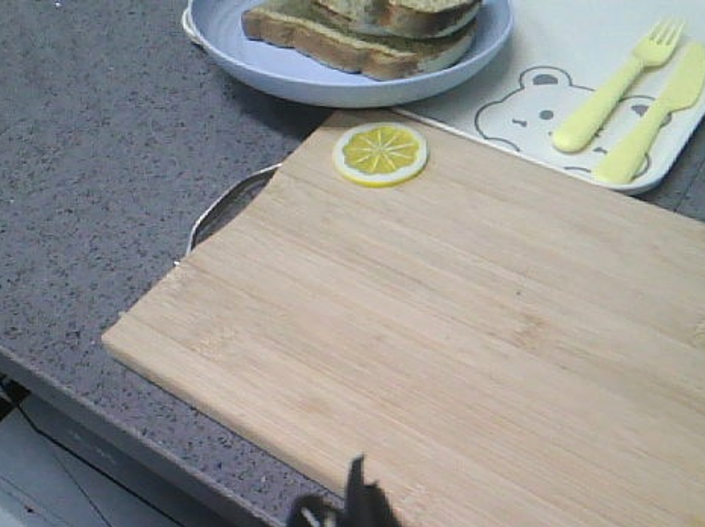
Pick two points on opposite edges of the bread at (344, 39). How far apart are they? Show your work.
Physical size ≈ 15.5 cm
Edges: (243, 25), (460, 56)
Size in pixels = √((460 - 243)² + (56 - 25)²) = 219 px
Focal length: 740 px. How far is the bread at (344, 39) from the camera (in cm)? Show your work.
Depth = focal length · physical size / size in pixels = 740 · 15.5 / 219 = 52.4 cm
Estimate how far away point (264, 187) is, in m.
0.47
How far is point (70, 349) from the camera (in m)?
0.41
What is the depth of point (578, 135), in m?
0.47
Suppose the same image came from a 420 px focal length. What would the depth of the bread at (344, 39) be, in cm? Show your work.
Depth = focal length · physical size / size in pixels = 420 · 15.5 / 219 = 29.7 cm
